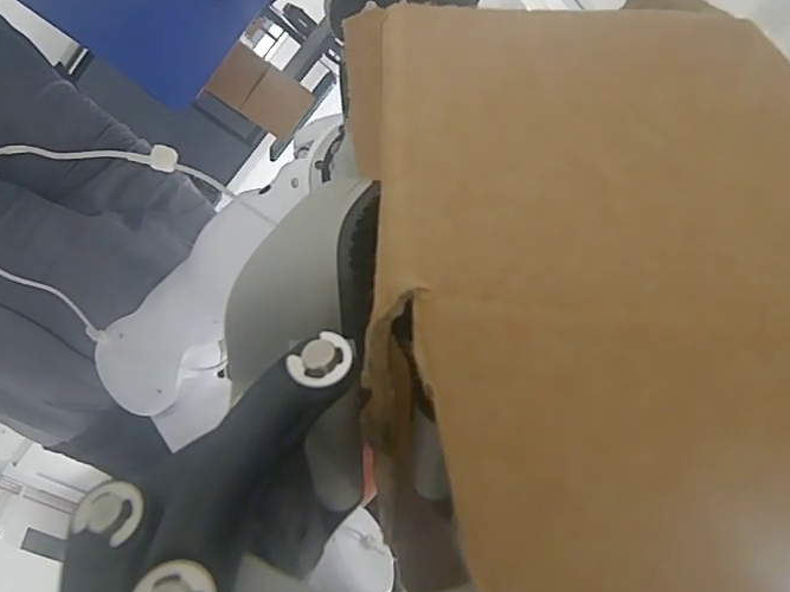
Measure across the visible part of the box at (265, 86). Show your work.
Actual size ≈ 8.4 cm
Edges: (245, 116), (278, 68)
Size in pixels = √((278 − 245)² + (116 − 68)²) = 58 px
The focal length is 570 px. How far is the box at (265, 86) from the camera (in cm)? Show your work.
Depth = focal length × actual size / size in pixels = 570 × 8.4 / 58 = 82.6 cm
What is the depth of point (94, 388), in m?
0.674
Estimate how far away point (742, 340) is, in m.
0.075
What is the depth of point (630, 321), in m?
0.075
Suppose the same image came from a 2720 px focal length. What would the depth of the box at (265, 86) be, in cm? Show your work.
Depth = focal length × actual size / size in pixels = 2720 × 8.4 / 58 = 393.9 cm
